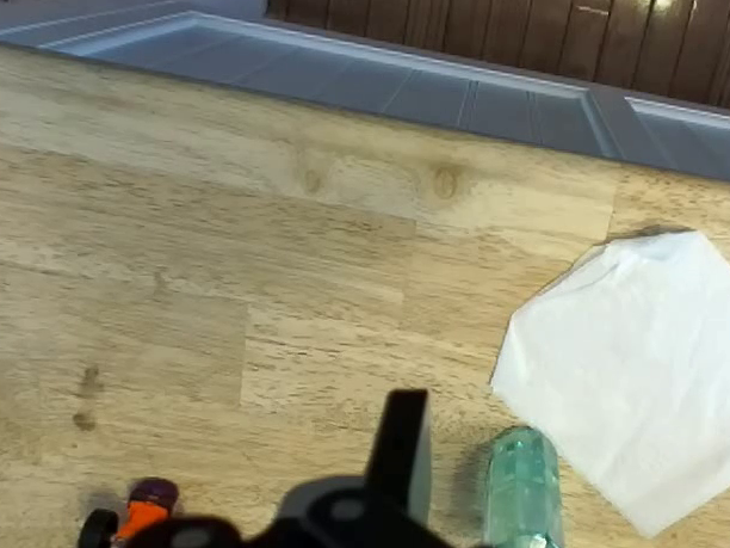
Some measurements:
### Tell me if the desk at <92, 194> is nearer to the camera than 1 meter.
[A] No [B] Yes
[B] Yes

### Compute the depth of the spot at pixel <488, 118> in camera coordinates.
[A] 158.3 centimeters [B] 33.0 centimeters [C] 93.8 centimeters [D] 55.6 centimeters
[D] 55.6 centimeters

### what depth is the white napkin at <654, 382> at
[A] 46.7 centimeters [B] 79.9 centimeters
[A] 46.7 centimeters

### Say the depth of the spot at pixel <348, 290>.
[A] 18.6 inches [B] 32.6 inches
[A] 18.6 inches

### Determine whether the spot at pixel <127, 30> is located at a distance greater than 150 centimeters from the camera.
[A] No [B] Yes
[A] No

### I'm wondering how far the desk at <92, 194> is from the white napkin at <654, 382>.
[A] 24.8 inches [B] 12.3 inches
[B] 12.3 inches

